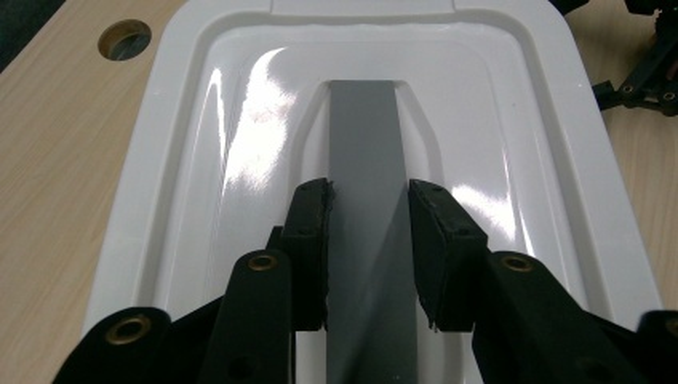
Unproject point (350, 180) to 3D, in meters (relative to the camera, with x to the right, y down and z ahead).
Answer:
(0.004, -0.003, 0.100)

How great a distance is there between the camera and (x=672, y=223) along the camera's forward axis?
24.5cm

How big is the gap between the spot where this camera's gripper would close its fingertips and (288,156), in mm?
33

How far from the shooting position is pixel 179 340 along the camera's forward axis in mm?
61

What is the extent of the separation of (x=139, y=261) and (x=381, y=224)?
0.066 metres

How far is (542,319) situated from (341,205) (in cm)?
5.5

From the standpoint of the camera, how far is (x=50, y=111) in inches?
11.69

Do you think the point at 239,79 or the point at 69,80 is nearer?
the point at 239,79

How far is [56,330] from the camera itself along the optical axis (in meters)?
0.233

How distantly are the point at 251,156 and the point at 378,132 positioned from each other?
0.043 m

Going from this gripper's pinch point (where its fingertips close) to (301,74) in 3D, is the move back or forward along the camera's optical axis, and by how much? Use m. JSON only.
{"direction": "forward", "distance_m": 0.024}

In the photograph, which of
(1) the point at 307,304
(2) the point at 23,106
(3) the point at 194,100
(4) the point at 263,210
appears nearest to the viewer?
(1) the point at 307,304

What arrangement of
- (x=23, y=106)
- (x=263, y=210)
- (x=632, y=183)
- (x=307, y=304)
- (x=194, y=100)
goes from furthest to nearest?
1. (x=23, y=106)
2. (x=632, y=183)
3. (x=194, y=100)
4. (x=263, y=210)
5. (x=307, y=304)

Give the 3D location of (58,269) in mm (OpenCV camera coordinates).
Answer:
(-201, 57, 247)

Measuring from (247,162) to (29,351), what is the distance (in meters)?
0.237

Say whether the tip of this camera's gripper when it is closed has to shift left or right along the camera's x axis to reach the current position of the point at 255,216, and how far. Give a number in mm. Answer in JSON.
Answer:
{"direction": "left", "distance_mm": 35}

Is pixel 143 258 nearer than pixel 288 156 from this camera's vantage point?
Yes

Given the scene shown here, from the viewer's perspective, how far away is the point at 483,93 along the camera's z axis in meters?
0.132

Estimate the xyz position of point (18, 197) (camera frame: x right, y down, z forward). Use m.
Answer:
(-0.249, 0.005, 0.268)

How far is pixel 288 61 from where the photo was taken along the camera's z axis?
0.463ft

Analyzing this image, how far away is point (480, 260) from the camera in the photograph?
7.2 cm

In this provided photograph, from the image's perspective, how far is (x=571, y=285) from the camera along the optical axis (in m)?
0.094

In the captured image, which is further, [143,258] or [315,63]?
[315,63]

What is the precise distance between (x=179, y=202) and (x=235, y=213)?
18 millimetres

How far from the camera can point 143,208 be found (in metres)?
0.099

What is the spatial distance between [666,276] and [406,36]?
0.244 meters

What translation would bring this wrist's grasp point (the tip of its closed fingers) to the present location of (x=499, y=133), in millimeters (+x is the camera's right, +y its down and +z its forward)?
(47, -27, 10)
